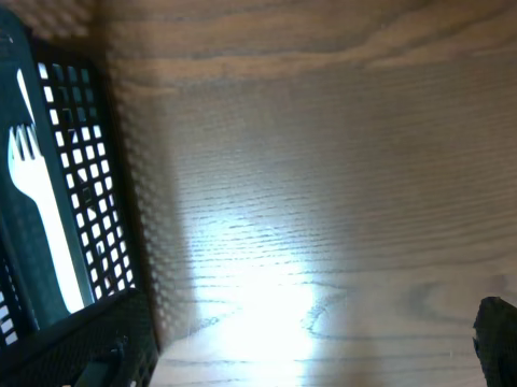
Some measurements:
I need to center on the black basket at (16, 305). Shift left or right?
left

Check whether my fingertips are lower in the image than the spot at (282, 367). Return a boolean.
false

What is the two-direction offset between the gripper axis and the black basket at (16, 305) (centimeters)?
24 cm left and 13 cm down

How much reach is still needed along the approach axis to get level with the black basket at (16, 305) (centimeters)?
14 cm

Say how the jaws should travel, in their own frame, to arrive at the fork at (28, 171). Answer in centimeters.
21 cm left, 2 cm down and 16 cm forward

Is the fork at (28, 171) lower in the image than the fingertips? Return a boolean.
false

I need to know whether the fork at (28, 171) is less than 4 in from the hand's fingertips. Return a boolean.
false

